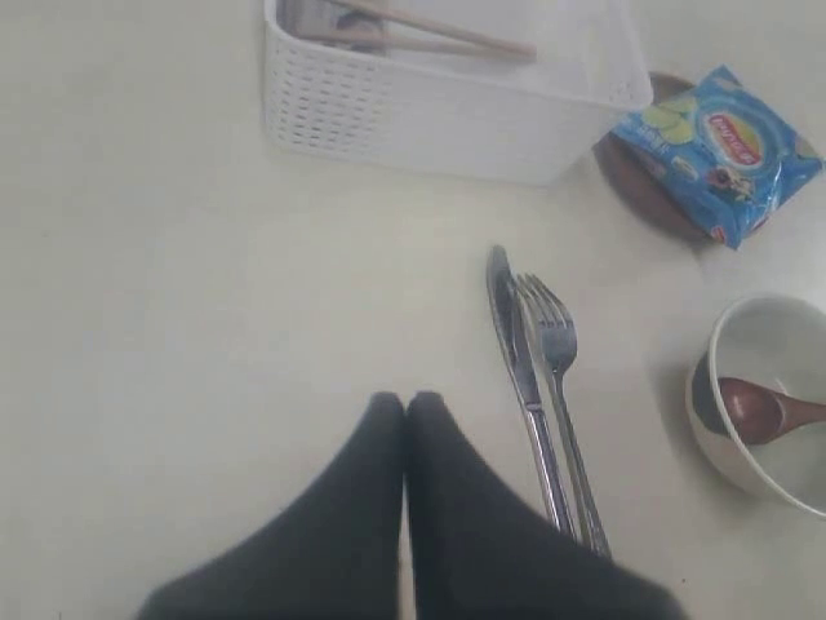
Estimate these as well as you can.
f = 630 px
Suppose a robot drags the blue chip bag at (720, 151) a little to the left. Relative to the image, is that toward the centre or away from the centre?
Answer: toward the centre
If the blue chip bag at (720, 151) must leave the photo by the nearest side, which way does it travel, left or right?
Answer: right
